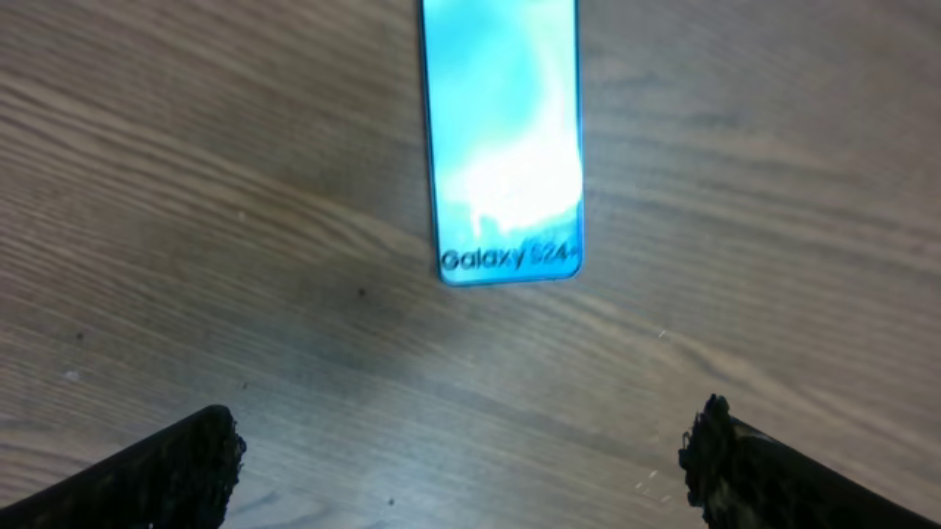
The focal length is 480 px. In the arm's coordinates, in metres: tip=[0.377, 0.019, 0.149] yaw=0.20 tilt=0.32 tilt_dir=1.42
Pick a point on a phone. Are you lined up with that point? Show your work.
Phone: at (497, 43)
Where the gripper would land: (435, 282)
Error right in the picture ≈ 0.030 m
Error up in the picture ≈ 0.117 m
Picture right, in the arm's axes = (cos(yaw), sin(yaw)) = (cos(0.20), sin(0.20)) = (0.980, 0.199)
Picture up, in the arm's axes = (-sin(yaw), cos(yaw)) = (-0.199, 0.980)
Move = error right × picture right + error up × picture up = 0.030 × (0.980, 0.199) + 0.117 × (-0.199, 0.980) = (0.006, 0.121) m
New position = tip + move = (0.377, 0.019) + (0.006, 0.121) = (0.383, 0.140) m
Length of the move = √(0.006² + 0.121²) = 0.121 m
Lined up (within 0.02 m)? 0.121 ≥ 0.02, so no
